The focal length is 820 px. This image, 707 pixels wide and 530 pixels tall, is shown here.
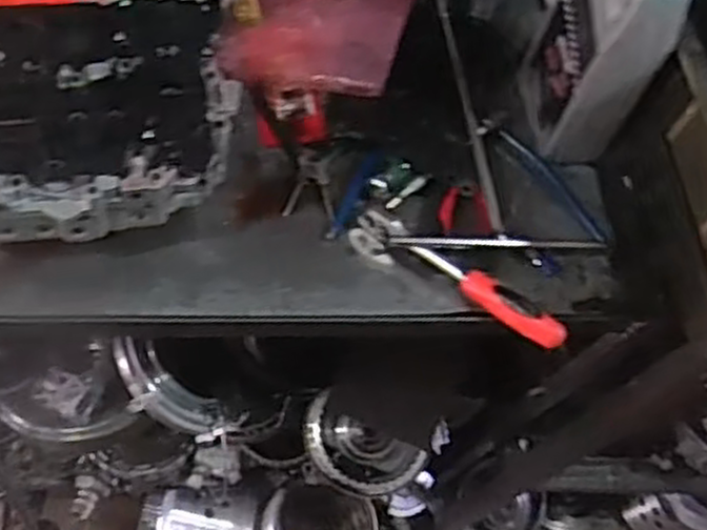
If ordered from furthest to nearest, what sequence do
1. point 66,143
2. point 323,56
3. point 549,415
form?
point 549,415, point 323,56, point 66,143

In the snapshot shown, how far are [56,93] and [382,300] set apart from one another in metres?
0.32

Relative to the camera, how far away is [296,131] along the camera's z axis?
795 mm

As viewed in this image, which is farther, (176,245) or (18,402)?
(18,402)

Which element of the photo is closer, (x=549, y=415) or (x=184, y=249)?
(x=184, y=249)

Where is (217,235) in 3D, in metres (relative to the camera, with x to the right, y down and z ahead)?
(-0.122, -0.027, 0.718)

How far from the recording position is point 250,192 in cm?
74.8

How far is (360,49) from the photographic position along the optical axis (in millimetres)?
809

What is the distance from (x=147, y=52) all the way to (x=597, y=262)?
1.403ft

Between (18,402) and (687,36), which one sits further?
(18,402)

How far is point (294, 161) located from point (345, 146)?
5.1 cm

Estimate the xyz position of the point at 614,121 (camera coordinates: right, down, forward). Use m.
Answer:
(0.226, -0.127, 0.778)

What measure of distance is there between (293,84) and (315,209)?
0.469 feet

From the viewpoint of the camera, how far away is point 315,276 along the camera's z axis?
715 mm

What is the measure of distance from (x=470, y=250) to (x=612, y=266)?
13.4 centimetres

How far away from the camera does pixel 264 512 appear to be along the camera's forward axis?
3.886 ft

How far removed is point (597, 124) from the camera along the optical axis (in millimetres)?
766

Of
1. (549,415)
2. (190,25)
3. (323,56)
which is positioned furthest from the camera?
(549,415)

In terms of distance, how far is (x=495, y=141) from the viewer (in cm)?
81.9

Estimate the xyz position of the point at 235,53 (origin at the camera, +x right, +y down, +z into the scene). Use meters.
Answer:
(-0.120, -0.213, 0.817)

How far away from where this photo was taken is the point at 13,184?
0.59 m

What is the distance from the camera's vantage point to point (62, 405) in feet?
2.88

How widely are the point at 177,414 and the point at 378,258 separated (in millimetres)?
327
